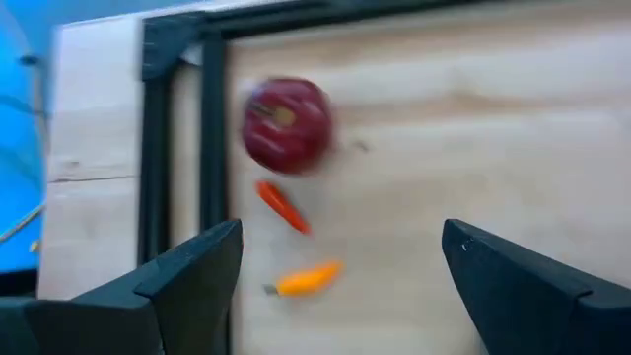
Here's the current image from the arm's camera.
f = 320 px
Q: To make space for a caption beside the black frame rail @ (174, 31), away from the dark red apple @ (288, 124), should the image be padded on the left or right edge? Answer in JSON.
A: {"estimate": "left"}
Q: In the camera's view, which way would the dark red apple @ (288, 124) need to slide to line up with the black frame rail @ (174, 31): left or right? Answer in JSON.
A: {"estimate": "left"}
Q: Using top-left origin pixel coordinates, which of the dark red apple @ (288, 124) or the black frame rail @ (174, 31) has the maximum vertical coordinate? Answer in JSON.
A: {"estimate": "the dark red apple"}
